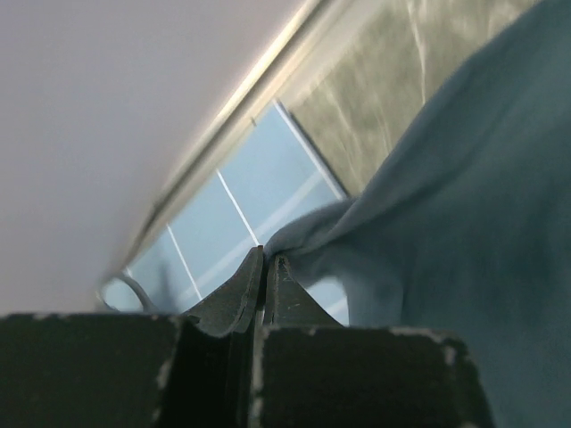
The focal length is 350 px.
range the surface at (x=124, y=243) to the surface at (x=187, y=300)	4.5 inches
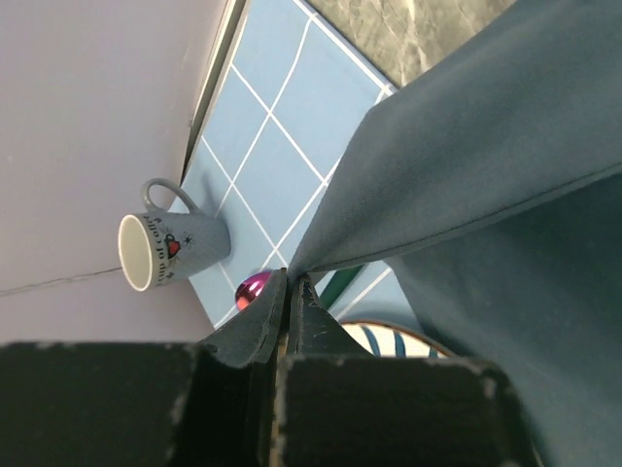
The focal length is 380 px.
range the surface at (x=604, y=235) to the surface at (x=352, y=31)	7.6 inches
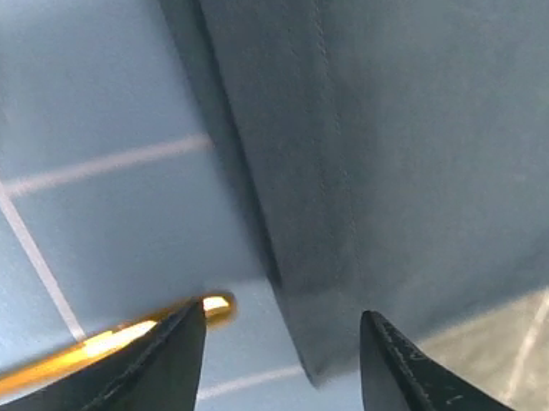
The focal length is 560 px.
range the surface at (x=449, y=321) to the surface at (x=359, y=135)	3.1 inches
